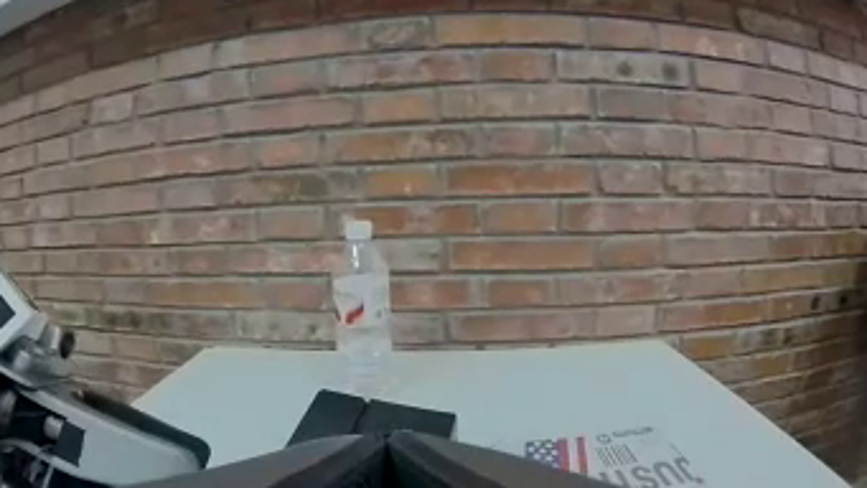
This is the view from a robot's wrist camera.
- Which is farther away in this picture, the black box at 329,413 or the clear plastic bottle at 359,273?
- The clear plastic bottle
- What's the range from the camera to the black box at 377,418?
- 28.0 cm
